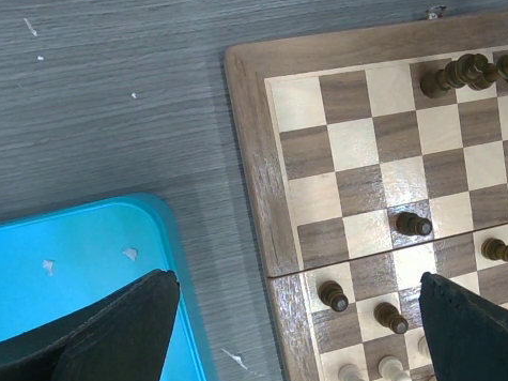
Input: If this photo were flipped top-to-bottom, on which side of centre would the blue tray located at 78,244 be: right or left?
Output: left
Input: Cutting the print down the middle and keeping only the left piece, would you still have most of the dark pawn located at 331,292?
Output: no
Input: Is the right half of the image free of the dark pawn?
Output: no
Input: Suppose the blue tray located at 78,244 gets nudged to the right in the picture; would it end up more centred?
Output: yes
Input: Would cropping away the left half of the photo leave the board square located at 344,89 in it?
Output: yes
